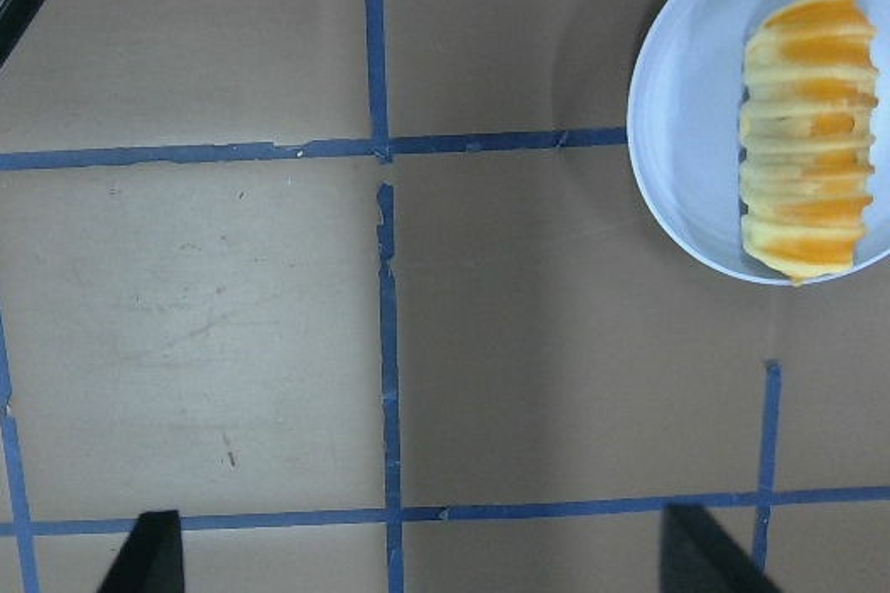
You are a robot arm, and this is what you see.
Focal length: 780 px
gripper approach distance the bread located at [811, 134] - 26.0 cm
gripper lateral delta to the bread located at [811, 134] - right by 22.3 cm
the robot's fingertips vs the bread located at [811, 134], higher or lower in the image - lower
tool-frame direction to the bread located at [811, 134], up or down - up
